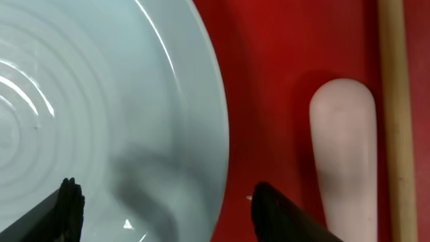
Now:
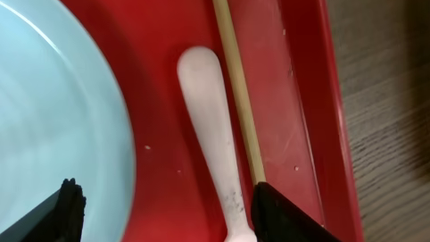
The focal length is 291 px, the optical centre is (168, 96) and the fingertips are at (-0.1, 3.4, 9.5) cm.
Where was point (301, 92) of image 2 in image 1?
out of view
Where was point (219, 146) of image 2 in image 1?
[352, 217]
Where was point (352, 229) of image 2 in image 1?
out of view
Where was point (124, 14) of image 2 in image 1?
[253, 28]
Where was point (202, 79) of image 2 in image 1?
[344, 124]
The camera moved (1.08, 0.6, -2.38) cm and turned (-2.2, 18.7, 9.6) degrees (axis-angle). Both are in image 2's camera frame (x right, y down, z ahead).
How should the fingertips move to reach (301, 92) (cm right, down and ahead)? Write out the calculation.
In image 1: out of view, so can't triangulate
Depth ~ 16.5 cm
Right of the camera = (x - centre x) * depth / focal length = (301 - 168) * 16.5 / 291 = 7.5 cm
Down from the camera = (y - centre y) * depth / focal length = (92 - 96) * 16.5 / 291 = -0.2 cm
Offset = (right, down, depth) - fingertips = (7.5, -0.2, 16.5) - (-0.1, 3.4, 9.5) = (7.6, -3.6, 7.0) cm
Between the fingers? no
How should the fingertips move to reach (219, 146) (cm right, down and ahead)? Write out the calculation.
In image 1: (352, 217)
Lens distortion: small
Corrected for the turn = (352, 217) rotated by (2.2, -18.7, -9.6) degrees = (251, 168)
Shift in x = 251 - 219 = 32 px
Pixels from centre = 251 - 168 = 83 px
Depth = (focal length * move right - pixels from centre * move ahead) / shift = (291 * 1.08 - 83 * (-2.38)) / 32 = (314.28 - (-197.54)) / 32 = 511.82 / 32 = 16.0 cm
Right of the camera = (x - centre x) * depth / focal length = (219 - 168) * 16.0 / 291 = 2.8 cm
Down from the camera = (y - centre y) * depth / focal length = (146 - 96) * 16.0 / 291 = 2.7 cm
Offset = (right, down, depth) - fingertips = (2.8, 2.7, 16.0) - (-0.1, 3.4, 9.5) = (2.9, -0.7, 6.5) cm
Between the fingers? no
